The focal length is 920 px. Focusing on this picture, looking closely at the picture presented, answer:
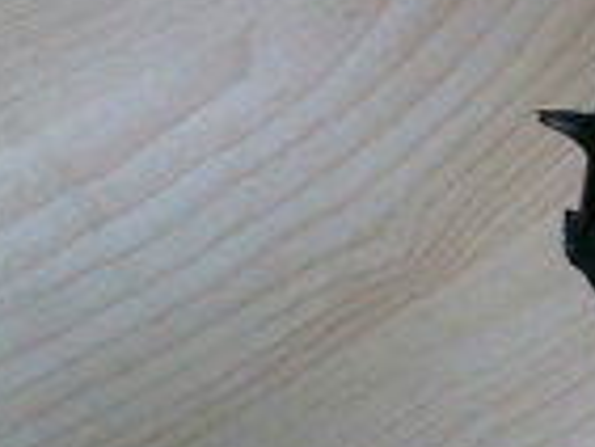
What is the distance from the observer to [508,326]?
0.725 feet

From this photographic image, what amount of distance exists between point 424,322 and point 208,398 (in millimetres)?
53

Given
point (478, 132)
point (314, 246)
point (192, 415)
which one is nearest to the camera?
point (192, 415)

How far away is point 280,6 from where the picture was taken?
25.2cm

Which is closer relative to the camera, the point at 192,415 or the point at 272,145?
the point at 192,415

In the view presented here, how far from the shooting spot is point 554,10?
0.267 metres

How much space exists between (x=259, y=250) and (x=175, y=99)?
0.047 meters

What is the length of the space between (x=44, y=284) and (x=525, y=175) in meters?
0.123

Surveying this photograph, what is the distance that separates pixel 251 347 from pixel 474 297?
55 mm

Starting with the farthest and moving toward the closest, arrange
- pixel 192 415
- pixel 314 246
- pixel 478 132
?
1. pixel 478 132
2. pixel 314 246
3. pixel 192 415

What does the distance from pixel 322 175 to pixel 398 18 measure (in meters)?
0.057

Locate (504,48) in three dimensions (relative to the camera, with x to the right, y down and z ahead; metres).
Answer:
(0.056, -0.049, 0.258)

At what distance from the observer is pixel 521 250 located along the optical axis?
0.756 feet

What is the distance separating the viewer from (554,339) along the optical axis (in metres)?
0.221

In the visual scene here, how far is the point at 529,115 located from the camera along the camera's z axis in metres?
0.249

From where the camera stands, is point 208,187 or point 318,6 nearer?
point 208,187

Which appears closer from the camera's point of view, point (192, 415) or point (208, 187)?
point (192, 415)

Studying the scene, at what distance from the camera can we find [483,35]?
0.259 m

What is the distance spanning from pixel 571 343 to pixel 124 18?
13.8cm

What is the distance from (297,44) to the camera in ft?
0.810

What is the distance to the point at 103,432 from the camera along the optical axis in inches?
7.63

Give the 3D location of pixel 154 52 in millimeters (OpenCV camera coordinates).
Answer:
(-38, -45, 238)

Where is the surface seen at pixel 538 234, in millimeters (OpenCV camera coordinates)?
(58, 2, 233)
